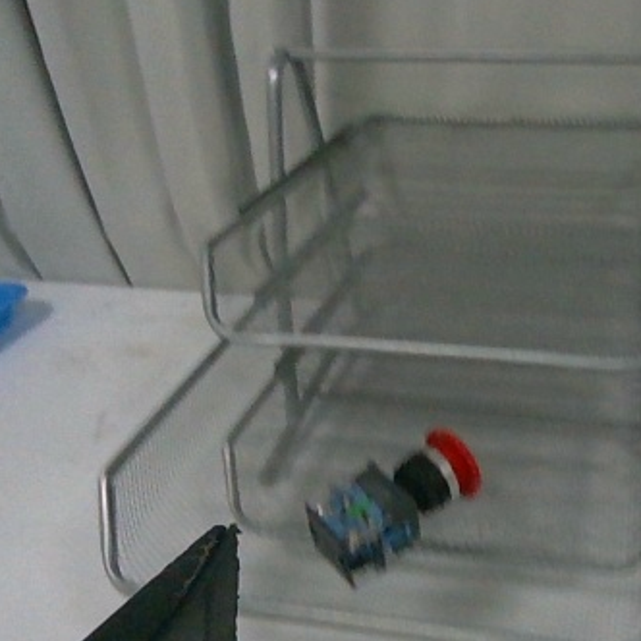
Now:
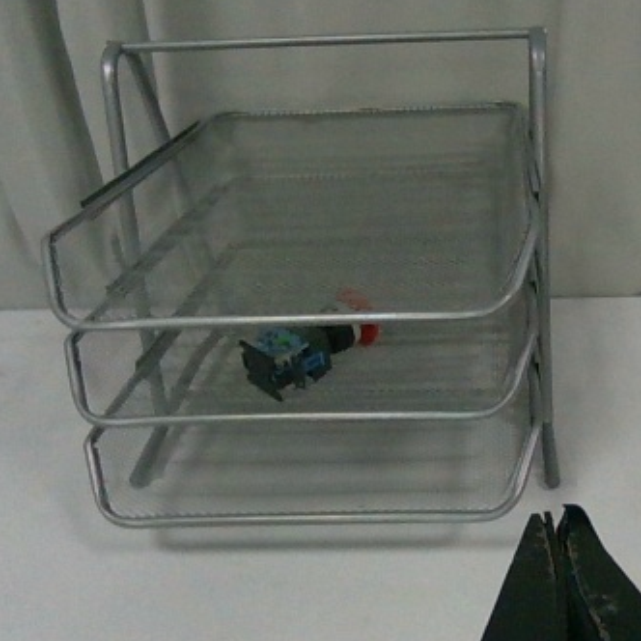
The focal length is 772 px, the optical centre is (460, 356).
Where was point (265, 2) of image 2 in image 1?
[427, 8]
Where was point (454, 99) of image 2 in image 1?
[610, 114]
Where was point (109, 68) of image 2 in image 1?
[274, 74]
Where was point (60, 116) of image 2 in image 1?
[222, 110]
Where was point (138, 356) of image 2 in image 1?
[276, 359]
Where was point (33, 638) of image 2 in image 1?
hidden
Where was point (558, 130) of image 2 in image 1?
out of view
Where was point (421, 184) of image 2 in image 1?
[567, 199]
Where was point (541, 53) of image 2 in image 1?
out of view
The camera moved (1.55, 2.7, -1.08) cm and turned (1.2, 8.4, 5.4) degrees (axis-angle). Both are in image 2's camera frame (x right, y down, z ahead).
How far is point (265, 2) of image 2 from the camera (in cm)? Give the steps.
In image 1: (427, 8)
Lens distortion: small
Corrected for the turn = (427, 8) rotated by (-1.2, -8.4, -5.4) degrees = (281, 31)
Shift in y = 31 - 2 = 29 px
Pixels from centre = 31 - 356 = -325 px
Depth = (focal length · move down - pixels from centre · move ahead) / shift = (772 · 2.7 - (-325) · (-1.08)) / 29 = (2084.4 - 351) / 29 = 1733.4 / 29 = 59.8 cm
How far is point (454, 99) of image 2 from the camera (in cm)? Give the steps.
In image 1: (610, 114)
Lens distortion: small
Corrected for the turn = (610, 114) rotated by (-1.2, -8.4, -5.4) degrees = (473, 128)
Shift in y = 128 - 99 = 29 px
Pixels from centre = 128 - 356 = -228 px
Depth = (focal length · move down - pixels from centre · move ahead) / shift = (772 · 2.7 - (-228) · (-1.08)) / 29 = (2084.4 - 246.24) / 29 = 1838.16 / 29 = 63.4 cm
